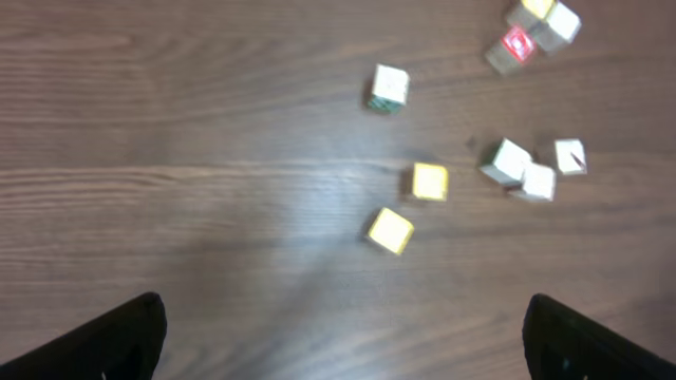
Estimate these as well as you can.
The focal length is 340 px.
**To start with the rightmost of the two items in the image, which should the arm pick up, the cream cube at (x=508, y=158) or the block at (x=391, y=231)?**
the cream cube

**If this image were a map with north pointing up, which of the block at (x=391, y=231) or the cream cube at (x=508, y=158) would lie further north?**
the cream cube

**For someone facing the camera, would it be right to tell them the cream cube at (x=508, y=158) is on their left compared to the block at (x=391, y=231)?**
yes

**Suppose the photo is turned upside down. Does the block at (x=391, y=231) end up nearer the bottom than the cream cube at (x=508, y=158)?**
no

